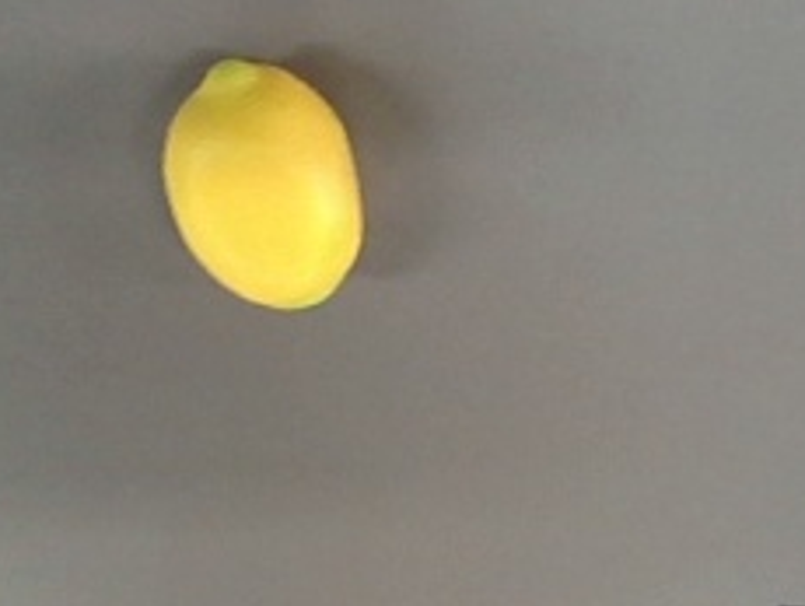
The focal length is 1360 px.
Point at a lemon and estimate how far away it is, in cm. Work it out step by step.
Pixel: (267, 190)
Endpoints: (237, 61), (286, 305)
Size in pixels = √((286 - 237)² + (305 - 61)²) = 249 px
Actual size ≈ 8.4 cm
Depth = focal length × actual size / size in pixels = 1360 × 8.4 / 249 = 45.9 cm
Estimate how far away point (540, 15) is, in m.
0.478
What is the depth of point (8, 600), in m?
0.570
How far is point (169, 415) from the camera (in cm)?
53.7
